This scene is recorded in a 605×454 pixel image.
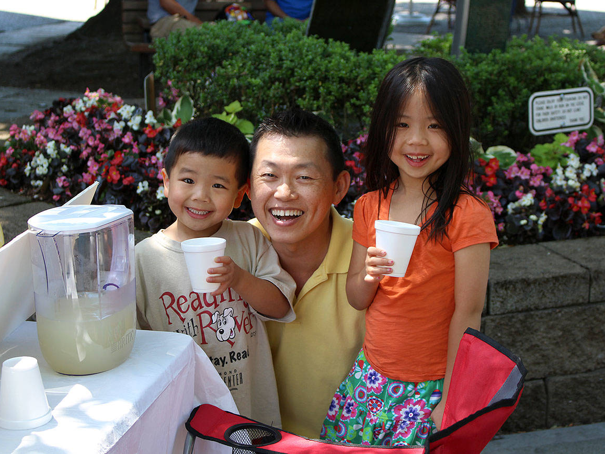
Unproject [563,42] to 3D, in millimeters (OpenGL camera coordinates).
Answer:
(1971, 1393, -4921)

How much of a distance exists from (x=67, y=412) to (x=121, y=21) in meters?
10.5

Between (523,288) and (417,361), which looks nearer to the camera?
(417,361)

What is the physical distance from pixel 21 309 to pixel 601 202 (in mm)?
3112

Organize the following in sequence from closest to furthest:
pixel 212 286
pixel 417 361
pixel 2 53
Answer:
pixel 212 286 < pixel 417 361 < pixel 2 53

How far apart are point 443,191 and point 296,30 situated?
127 inches

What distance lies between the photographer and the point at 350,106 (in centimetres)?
400

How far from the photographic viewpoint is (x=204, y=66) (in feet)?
14.1

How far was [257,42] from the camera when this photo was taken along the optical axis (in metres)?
4.38

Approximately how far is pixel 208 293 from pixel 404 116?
2.55 feet

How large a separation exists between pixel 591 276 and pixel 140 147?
2.53 m

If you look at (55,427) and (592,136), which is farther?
(592,136)

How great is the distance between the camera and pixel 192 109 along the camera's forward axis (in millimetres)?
3992

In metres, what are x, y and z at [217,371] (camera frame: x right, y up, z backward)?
(-0.25, -0.43, -1.93)

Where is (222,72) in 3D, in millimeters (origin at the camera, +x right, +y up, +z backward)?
(-503, 970, -4070)

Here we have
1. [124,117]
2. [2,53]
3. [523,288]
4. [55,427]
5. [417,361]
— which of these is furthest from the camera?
[2,53]

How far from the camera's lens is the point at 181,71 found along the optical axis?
14.2 ft

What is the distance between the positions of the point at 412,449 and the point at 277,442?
316mm

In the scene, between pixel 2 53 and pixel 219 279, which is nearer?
pixel 219 279

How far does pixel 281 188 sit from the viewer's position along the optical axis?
2005 millimetres

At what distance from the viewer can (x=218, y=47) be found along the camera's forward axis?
431 centimetres

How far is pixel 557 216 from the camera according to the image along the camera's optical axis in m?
3.47

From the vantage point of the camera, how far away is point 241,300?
2057 millimetres
